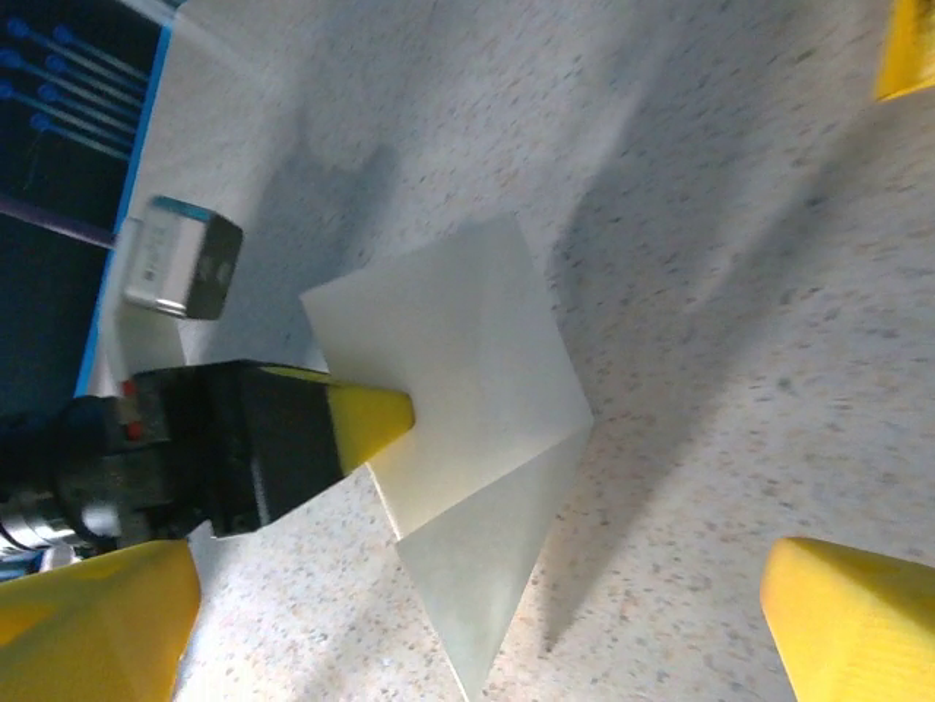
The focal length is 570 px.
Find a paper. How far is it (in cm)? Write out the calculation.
Pixel: (468, 353)
Opposite edges: (381, 497), (591, 416)
Apparent span = sqrt((591 - 381)^2 + (497 - 416)^2) = 225 px
Real span ≈ 9.5 cm
Distance = focal length * real span / apparent span = 570 * 9.5 / 225 = 24.1 cm
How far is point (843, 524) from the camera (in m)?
0.18
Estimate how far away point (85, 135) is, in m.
0.70
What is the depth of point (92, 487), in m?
0.20
